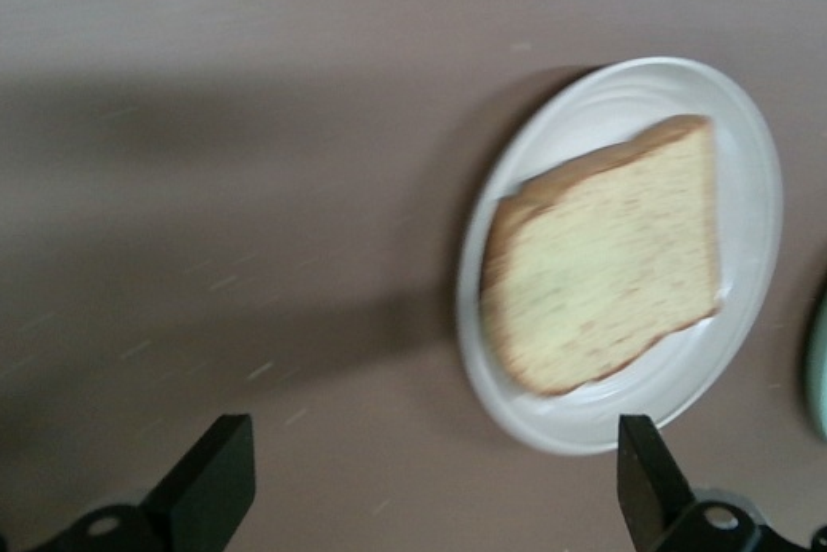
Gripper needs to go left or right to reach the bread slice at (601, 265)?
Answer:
right
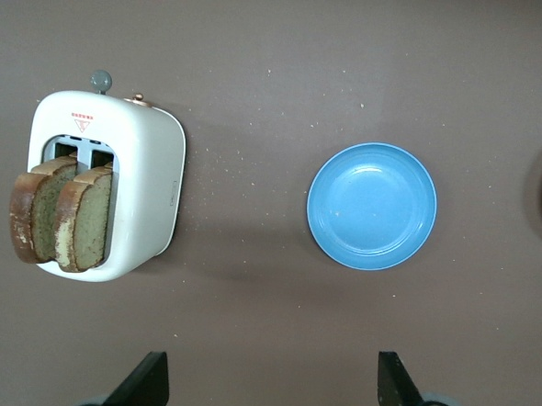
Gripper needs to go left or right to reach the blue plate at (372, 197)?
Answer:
right
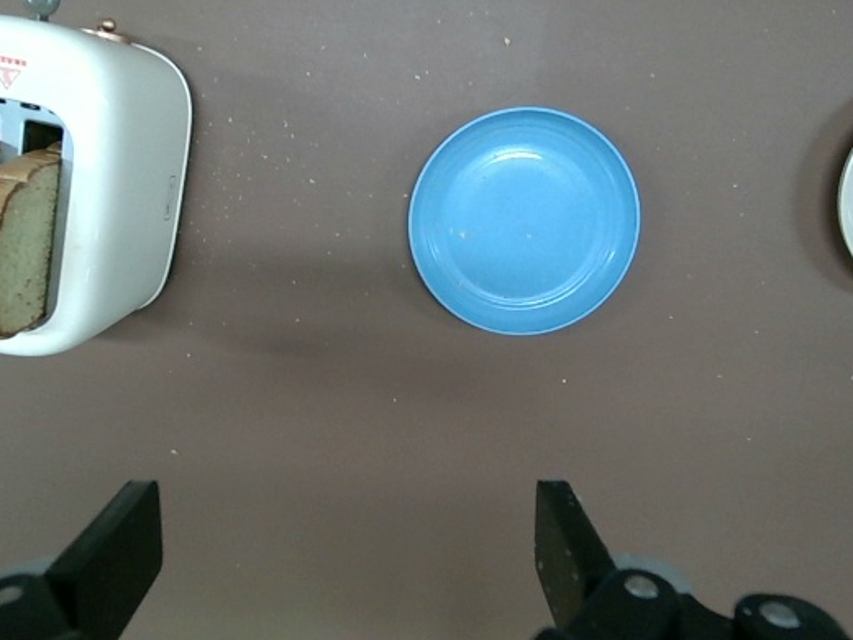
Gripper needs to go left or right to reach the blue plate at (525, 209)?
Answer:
right
